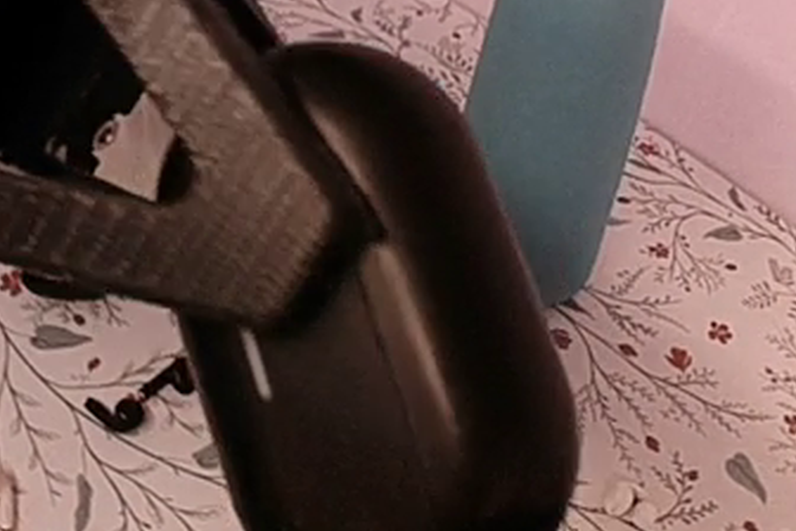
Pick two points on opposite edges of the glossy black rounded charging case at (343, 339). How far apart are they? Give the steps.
Actual span: about 3.5 cm
Endpoints: (201, 390), (527, 275)
Span in pixels = sqrt((527 - 201)^2 + (390 - 275)^2) = 346 px
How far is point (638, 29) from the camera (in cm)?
33.2
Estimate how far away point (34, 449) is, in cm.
36.0
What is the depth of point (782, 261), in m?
0.48
